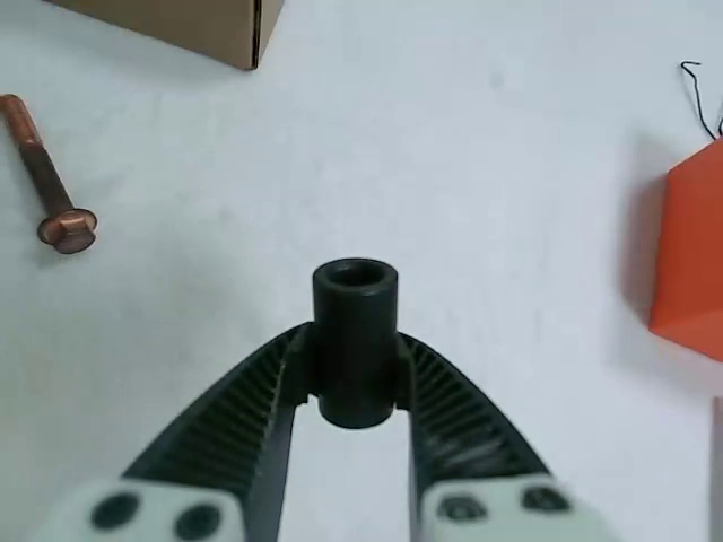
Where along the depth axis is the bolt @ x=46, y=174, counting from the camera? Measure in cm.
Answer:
20.3cm
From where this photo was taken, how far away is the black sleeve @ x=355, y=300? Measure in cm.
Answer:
11.8cm
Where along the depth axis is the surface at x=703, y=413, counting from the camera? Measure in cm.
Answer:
24.6cm
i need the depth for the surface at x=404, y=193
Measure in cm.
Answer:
24.7cm
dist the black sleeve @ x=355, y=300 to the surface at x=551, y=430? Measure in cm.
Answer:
14.8cm
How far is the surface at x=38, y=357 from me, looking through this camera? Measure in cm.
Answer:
18.7cm
